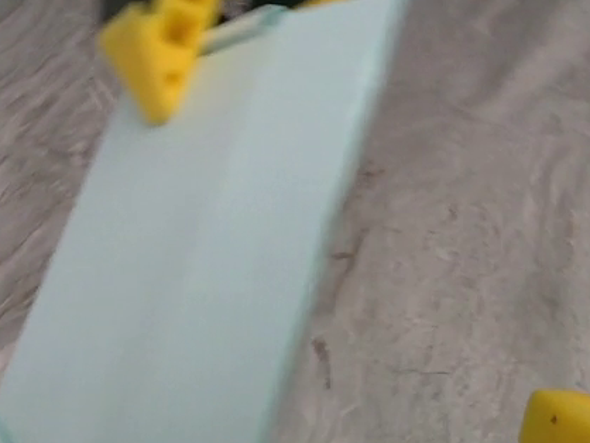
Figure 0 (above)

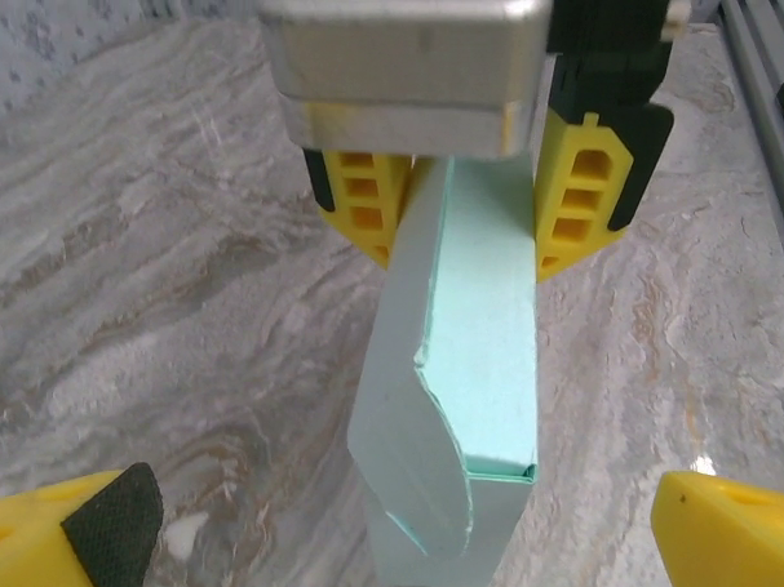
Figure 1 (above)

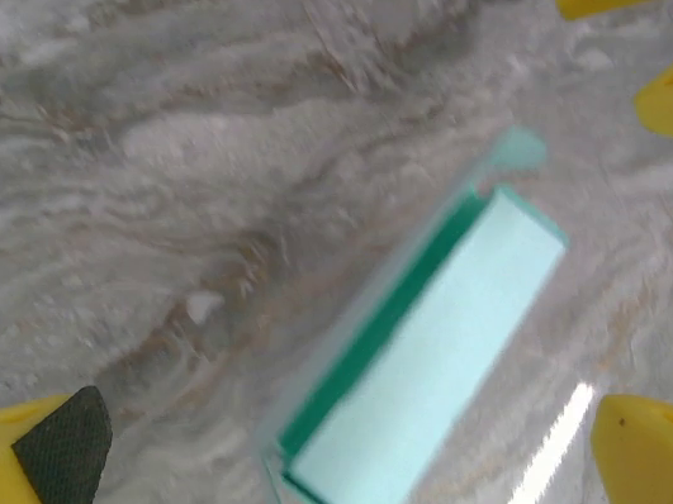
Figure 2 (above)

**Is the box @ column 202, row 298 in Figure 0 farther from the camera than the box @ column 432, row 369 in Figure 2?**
nope

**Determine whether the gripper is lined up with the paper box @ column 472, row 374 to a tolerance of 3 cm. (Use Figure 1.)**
yep

